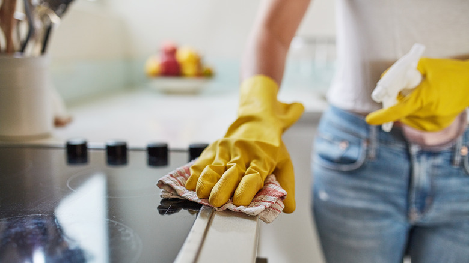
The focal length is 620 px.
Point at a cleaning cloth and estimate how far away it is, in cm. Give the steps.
Pixel: (257, 206)
Endpoints: (157, 184), (283, 204)
Size in pixels = sqrt((283 - 157)^2 + (204 - 184)^2) = 128 px
Real size ≈ 18.8 cm
Depth = focal length * real size / size in pixels = 620 * 18.8 / 128 = 91.1 cm
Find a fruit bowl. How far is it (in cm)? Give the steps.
Pixel: (179, 84)
Endpoints: (150, 84), (207, 84)
Size in pixels = 207 - 150 = 57 px
Real size ≈ 21.1 cm
Depth = focal length * real size / size in pixels = 620 * 21.1 / 57 = 229.5 cm
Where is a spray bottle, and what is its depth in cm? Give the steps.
Pixel: (398, 80)
Endpoints: (382, 128), (421, 44)
Size in pixels = sqrt((421 - 382)^2 + (128 - 44)^2) = 93 px
Real size ≈ 15.8 cm
Depth = focal length * real size / size in pixels = 620 * 15.8 / 93 = 105.3 cm
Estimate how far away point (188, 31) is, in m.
2.464
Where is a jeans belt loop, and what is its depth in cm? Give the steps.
Pixel: (373, 142)
Endpoints: (371, 159), (374, 125)
Size in pixels = sqrt((374 - 371)^2 + (159 - 125)^2) = 34 px
Real size ≈ 6.9 cm
Depth = focal length * real size / size in pixels = 620 * 6.9 / 34 = 125.8 cm
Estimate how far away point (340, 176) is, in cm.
129.8
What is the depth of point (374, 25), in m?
1.244
